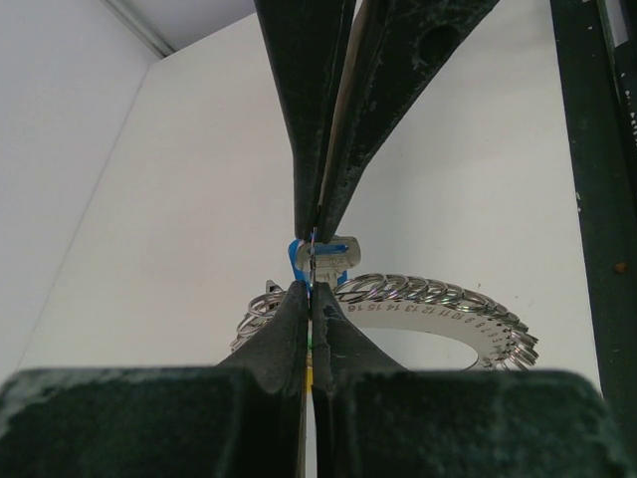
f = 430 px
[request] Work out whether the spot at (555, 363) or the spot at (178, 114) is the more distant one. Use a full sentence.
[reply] In terms of distance to the camera, between the spot at (555, 363) and the spot at (178, 114) the larger belongs to the spot at (178, 114).
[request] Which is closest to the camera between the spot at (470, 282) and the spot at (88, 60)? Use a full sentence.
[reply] Looking at the spot at (470, 282) and the spot at (88, 60), the camera sits closer to the spot at (470, 282).
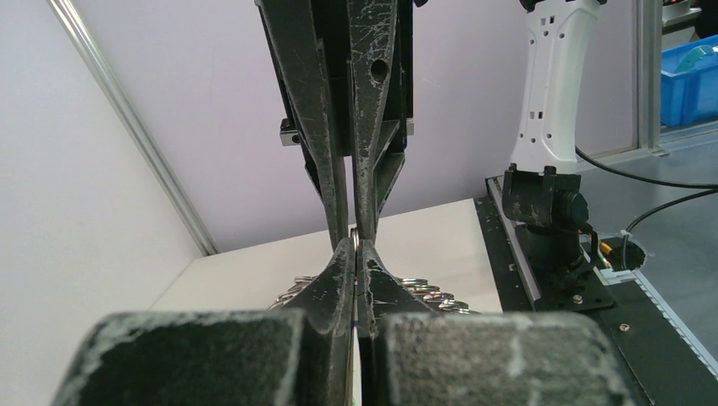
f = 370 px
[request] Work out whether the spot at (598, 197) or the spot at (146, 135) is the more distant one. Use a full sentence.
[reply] In terms of distance to the camera, between the spot at (598, 197) and the spot at (146, 135) the larger belongs to the spot at (146, 135).
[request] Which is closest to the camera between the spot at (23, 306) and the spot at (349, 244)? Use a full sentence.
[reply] Looking at the spot at (23, 306) and the spot at (349, 244), the camera sits closer to the spot at (349, 244).
